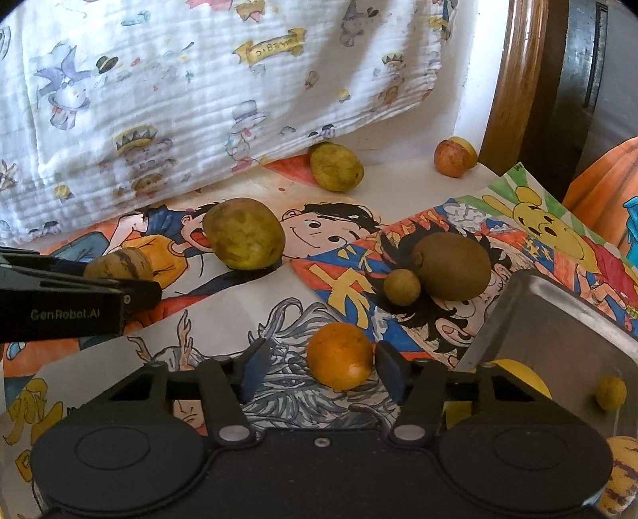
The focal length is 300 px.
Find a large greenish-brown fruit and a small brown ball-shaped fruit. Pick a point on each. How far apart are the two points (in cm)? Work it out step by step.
Large greenish-brown fruit: at (247, 236), depth ≈ 19.2 cm
Small brown ball-shaped fruit: at (402, 287), depth ≈ 20.0 cm
Gap in the image plane ≈ 11.0 cm
Depth gap = 20.0 − 19.2 = 0.8 cm
Total distance = √(gap in the image plane² + depth gap²) = √(11.0² + 0.8²) = 11.0 cm
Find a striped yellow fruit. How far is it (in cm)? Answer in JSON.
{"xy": [125, 264], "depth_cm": 15.6}
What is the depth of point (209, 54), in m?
0.18
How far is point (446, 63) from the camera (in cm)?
38.7
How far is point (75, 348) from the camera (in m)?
0.14
